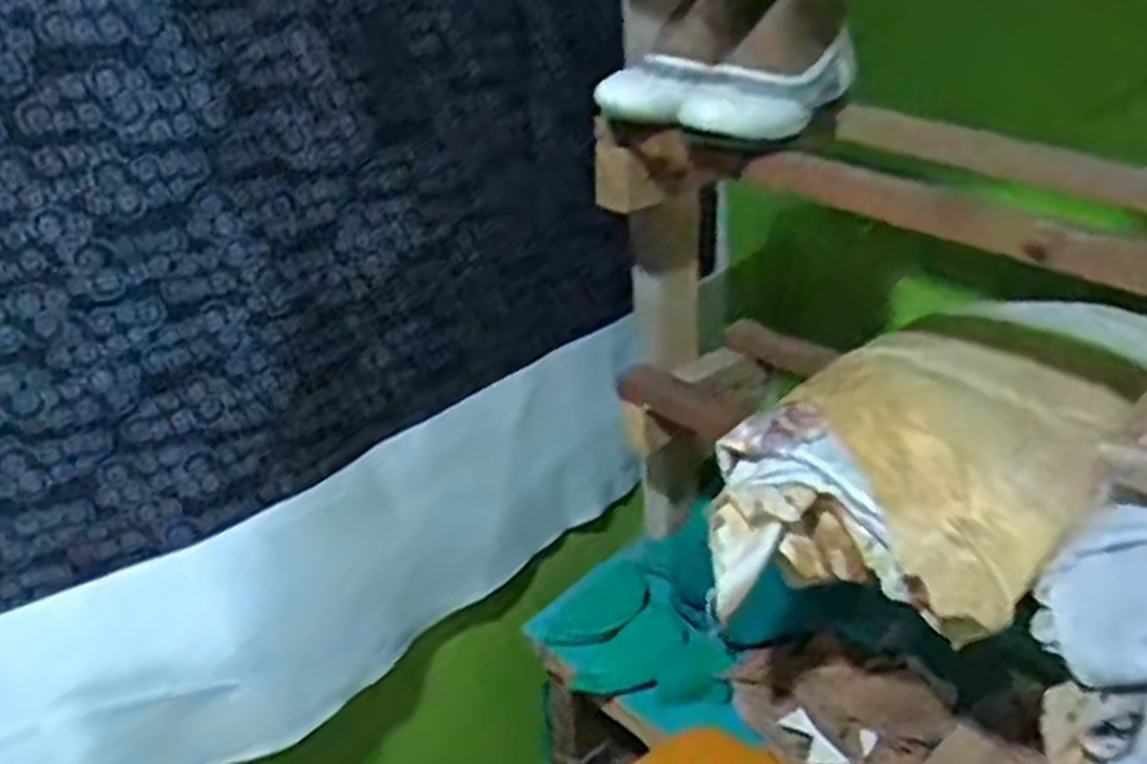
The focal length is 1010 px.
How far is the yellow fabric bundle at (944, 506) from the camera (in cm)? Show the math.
Edges: (722, 488), (1095, 488)
Actual span ≈ 28.4 cm
Apparent span = 1095 − 722 = 373 px
Depth = focal length × actual span / apparent span = 1010 × 28.4 / 373 = 76.9 cm
